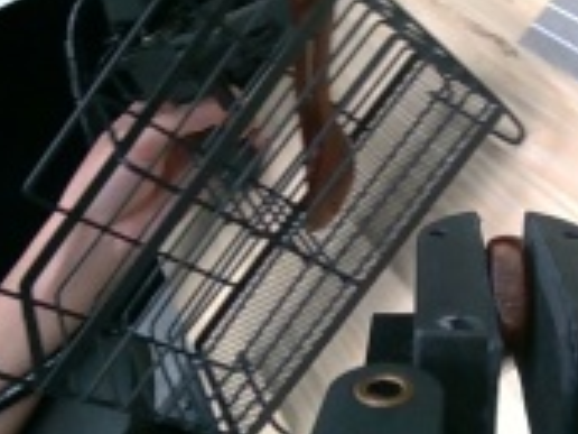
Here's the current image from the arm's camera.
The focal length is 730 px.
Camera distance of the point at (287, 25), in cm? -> The camera is 39.5 cm from the point at (287, 25).
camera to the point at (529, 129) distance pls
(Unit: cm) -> Depth: 33.7 cm.
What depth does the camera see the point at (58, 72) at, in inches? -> I'd estimate 46.5 in.
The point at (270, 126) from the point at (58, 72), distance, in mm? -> Somewhere around 778 mm.
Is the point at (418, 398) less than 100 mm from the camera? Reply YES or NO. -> YES
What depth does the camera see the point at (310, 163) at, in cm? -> 33.0 cm.
